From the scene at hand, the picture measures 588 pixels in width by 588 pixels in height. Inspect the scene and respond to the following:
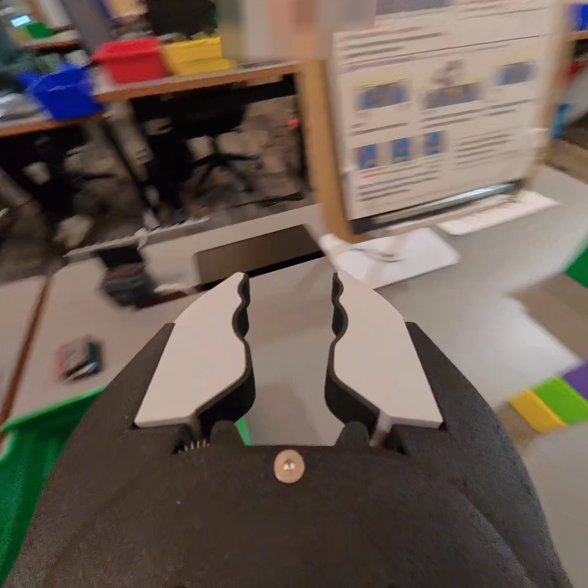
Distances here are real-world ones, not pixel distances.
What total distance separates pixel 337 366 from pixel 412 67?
34.7 centimetres

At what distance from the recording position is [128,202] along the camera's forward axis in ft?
6.38

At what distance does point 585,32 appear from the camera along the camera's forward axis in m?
1.73

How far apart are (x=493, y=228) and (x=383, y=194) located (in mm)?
387

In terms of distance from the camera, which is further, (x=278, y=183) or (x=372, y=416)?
(x=278, y=183)

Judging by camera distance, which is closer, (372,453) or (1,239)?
(372,453)

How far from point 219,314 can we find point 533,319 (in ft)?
1.66

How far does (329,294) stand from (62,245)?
1.90m

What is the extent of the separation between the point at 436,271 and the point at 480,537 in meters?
0.49

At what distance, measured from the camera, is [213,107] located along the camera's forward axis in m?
1.39

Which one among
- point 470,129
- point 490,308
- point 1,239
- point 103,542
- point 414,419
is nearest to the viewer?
point 103,542

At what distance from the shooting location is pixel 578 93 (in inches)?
85.19

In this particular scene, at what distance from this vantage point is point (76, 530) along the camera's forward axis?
1.76 inches

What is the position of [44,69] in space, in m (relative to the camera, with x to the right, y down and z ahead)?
(-1.338, -1.204, 1.355)

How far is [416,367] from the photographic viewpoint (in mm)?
75

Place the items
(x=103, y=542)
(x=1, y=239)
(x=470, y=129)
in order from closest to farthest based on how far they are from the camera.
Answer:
(x=103, y=542), (x=470, y=129), (x=1, y=239)

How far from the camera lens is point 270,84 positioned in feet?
4.59

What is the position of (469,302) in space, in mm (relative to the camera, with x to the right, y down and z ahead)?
(293, 14, 422)

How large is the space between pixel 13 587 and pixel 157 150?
2.04 m

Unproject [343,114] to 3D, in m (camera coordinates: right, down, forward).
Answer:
(0.053, -0.192, 0.270)

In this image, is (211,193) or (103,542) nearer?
(103,542)

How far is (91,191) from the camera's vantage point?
2058 mm

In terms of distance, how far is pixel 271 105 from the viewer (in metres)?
3.36
